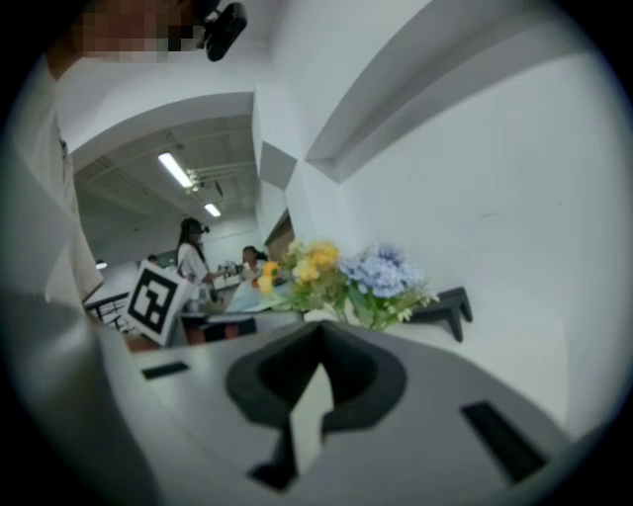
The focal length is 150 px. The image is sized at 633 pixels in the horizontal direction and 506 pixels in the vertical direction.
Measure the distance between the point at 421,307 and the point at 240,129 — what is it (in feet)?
10.06

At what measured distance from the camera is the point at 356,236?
71.6cm

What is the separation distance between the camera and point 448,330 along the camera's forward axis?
297 millimetres

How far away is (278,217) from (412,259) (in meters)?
1.60

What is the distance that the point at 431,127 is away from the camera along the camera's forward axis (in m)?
0.28

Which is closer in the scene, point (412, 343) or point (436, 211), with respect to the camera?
point (412, 343)

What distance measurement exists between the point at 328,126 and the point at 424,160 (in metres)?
0.36

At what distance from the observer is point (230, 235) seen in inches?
198.38

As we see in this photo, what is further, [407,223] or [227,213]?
[227,213]

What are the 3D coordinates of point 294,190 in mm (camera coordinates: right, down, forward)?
(-148, -344, 822)

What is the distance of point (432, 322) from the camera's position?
35.2cm

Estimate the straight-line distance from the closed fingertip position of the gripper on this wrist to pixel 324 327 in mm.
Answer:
14

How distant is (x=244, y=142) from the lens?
2.24 meters

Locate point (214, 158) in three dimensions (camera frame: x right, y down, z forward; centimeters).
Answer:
(-212.6, -183.0, 234.9)

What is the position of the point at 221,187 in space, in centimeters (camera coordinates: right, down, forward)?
(-256.1, -161.4, 328.4)

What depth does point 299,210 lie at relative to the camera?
82.3cm

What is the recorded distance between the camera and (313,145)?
1.863ft

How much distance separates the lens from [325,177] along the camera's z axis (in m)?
0.71

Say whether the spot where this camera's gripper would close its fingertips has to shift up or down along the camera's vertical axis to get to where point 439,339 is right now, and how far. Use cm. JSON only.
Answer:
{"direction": "down", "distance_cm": 18.0}

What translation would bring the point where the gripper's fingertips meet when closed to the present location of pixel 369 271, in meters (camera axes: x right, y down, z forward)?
(0.073, -0.024, 0.084)

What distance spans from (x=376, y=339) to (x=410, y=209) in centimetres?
47.4

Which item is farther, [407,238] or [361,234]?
[361,234]

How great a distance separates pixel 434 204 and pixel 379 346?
0.45m

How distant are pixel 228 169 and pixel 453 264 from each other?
11.384 feet

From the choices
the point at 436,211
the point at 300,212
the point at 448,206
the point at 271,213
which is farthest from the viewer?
the point at 271,213

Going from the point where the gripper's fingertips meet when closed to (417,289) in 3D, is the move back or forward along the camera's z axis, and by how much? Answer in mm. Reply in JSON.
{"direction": "forward", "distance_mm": 50}

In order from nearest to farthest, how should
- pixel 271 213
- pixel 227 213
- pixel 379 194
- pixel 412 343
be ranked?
pixel 412 343
pixel 379 194
pixel 271 213
pixel 227 213
